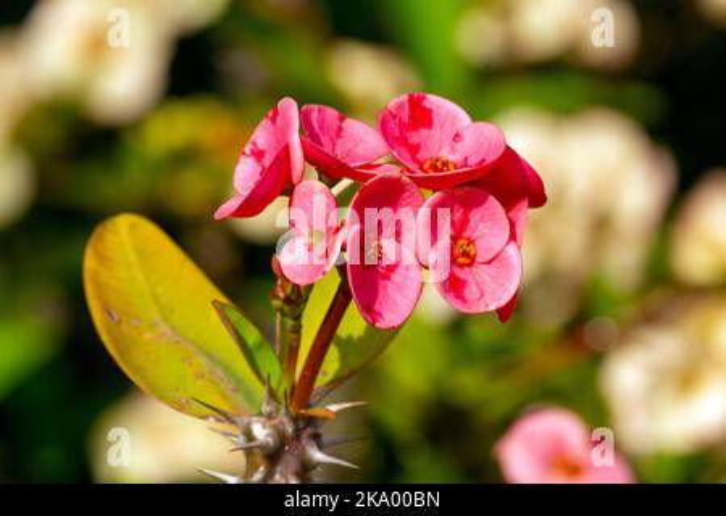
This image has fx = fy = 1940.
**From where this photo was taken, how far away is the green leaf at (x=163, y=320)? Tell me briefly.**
The green leaf at (x=163, y=320) has a depth from the camera of 26.7 cm.

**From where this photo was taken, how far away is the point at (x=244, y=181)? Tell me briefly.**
The point at (x=244, y=181) has a depth from the camera of 24.1 cm.

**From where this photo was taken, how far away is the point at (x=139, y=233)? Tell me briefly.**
The point at (x=139, y=233) has a depth from the camera of 27.7 cm.

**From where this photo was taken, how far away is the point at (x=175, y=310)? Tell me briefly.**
The point at (x=175, y=310) has a depth from the camera of 26.8 cm.

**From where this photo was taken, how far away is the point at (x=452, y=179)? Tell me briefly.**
The point at (x=452, y=179) has a depth from the camera of 23.1 cm.

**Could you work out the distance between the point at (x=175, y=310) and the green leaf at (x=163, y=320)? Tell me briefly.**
From the point at (x=175, y=310) to the green leaf at (x=163, y=320) it is 0.2 cm.

